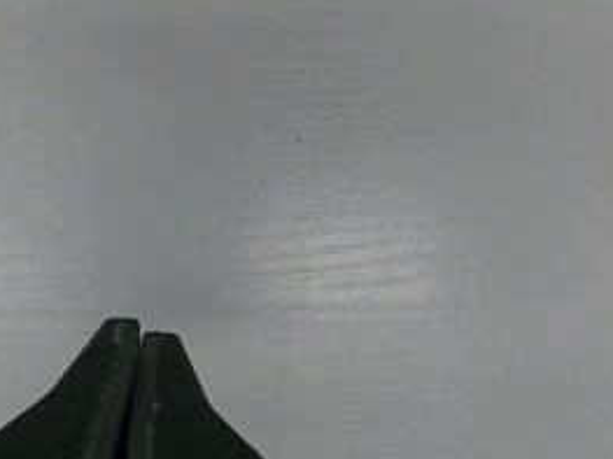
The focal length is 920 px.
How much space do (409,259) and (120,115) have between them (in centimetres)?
9.7

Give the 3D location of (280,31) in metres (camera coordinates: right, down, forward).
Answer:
(-0.007, -0.051, 0.238)

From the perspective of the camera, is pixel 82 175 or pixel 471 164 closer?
pixel 82 175

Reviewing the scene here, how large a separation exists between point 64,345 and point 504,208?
13.5 centimetres

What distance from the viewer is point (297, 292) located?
0.269 m

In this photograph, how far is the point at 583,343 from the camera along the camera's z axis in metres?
0.311

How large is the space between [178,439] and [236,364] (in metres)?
0.178

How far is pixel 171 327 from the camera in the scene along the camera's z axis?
0.852 ft

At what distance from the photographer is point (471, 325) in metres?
0.294

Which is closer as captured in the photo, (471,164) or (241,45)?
(241,45)

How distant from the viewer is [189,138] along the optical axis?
0.788 ft

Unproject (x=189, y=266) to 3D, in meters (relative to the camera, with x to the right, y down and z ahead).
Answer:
(-0.033, 0.010, 0.254)

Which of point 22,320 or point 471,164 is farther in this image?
point 471,164

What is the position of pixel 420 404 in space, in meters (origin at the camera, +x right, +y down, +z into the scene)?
(0.035, 0.056, 0.299)

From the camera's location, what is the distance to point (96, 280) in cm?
24.7

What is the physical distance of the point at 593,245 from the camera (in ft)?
0.974

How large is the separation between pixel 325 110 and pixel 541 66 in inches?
2.50

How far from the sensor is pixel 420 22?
25.0cm

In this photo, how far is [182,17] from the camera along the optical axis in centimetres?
22.8

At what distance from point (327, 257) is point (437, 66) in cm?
6.1

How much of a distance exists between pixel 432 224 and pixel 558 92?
0.167 feet
